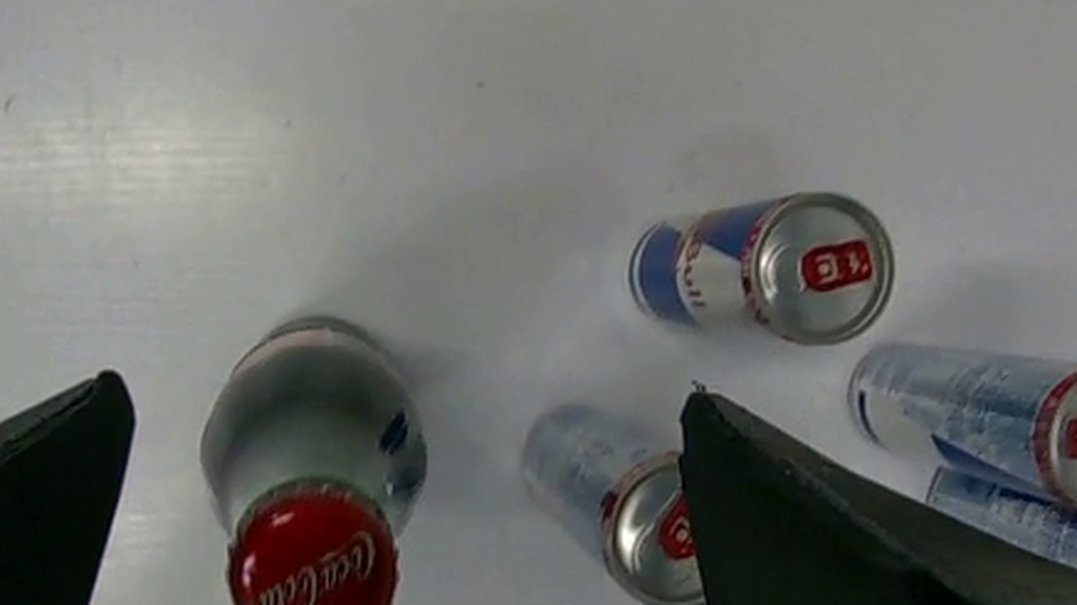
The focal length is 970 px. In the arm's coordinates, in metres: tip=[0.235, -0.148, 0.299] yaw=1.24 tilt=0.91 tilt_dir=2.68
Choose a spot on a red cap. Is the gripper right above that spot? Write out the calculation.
Red cap: pixel (314, 571)
Spot straight below the gripper: (355, 369)
Error right in the picture ≈ -0.013 m
Error up in the picture ≈ -0.028 m
Picture right, in the arm's axes = (cos(yaw), sin(yaw)) = (cos(1.24), sin(1.24)) = (0.325, 0.946)
Picture up, in the arm's axes = (-sin(yaw), cos(yaw)) = (-0.946, 0.325)
Move = error right × picture right + error up × picture up = -0.013 × (0.325, 0.946) + (-0.028) × (-0.946, 0.325) = (0.022, -0.021) m
New position = tip + move = (0.235, -0.148) + (0.022, -0.021) = (0.257, -0.169) m
Length of the move = √(0.022² + (-0.021)²) = 0.030 m
Lined up (within 0.02 m)? 0.030 ≥ 0.02, so no
